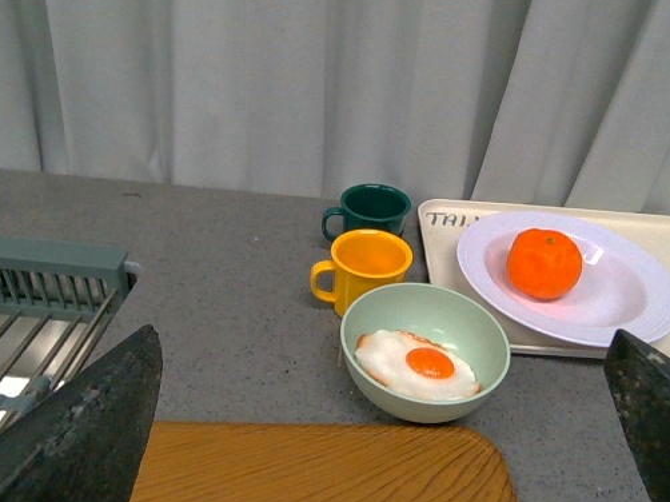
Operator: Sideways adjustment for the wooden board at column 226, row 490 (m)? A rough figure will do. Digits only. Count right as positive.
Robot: -0.08
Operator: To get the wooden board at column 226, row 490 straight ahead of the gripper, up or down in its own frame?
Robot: down
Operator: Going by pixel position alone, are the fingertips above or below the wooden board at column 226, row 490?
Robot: above
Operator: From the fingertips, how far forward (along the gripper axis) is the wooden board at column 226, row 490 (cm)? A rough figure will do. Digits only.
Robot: 15
